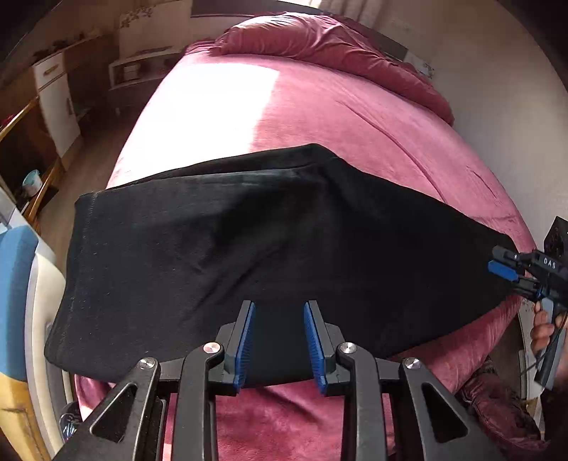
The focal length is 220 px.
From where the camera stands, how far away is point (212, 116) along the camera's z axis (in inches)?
11.42

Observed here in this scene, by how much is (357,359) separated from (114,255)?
7.99 inches

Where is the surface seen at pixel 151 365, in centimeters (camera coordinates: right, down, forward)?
(-4.8, 4.4, 6.2)

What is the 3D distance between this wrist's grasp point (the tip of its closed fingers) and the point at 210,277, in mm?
74

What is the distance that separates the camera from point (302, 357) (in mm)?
163

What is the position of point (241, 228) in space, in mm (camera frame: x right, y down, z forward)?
(-36, -16, 200)

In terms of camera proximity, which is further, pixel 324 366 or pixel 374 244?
pixel 374 244

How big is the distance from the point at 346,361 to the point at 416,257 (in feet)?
0.698

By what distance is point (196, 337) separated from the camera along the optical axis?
151 mm

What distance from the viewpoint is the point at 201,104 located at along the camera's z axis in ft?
1.018

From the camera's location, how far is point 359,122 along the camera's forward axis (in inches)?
16.07

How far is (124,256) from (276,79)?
0.520 meters

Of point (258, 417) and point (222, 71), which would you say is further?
point (222, 71)

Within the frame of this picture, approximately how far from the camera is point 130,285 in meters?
0.152

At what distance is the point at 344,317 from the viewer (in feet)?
0.604

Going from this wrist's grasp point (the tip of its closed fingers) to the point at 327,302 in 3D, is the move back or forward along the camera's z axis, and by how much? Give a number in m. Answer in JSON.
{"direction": "forward", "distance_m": 0.056}

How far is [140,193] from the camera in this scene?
0.635ft

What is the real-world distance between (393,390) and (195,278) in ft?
0.526

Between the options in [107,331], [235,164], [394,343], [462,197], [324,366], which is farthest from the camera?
[462,197]

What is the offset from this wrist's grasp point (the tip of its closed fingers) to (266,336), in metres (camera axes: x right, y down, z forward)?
(-0.012, 0.038, 0.035)

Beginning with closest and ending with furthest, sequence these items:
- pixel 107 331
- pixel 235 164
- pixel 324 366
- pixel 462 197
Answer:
pixel 324 366 < pixel 107 331 < pixel 235 164 < pixel 462 197

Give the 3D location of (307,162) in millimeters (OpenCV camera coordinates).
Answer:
(33, -102, 253)

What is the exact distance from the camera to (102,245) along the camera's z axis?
15.7 centimetres

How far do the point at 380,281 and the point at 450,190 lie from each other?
0.366 metres

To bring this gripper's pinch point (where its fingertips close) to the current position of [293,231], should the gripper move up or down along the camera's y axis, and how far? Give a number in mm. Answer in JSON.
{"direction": "up", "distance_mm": 49}

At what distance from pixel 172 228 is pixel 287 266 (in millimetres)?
111

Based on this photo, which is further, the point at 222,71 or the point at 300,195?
the point at 222,71
